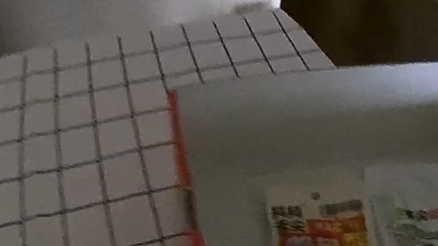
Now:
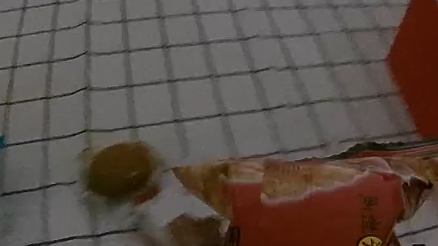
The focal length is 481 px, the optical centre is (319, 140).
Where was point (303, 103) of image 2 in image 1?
out of view
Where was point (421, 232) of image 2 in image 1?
out of view
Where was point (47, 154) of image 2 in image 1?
out of view
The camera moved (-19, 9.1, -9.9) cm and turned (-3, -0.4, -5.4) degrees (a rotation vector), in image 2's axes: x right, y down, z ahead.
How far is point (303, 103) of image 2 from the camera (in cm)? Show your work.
Same point in image 1: out of view, so can't triangulate
Estimated depth ~ 43.5 cm
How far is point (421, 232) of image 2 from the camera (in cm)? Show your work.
Same point in image 1: out of view, so can't triangulate
Estimated depth ~ 37.2 cm
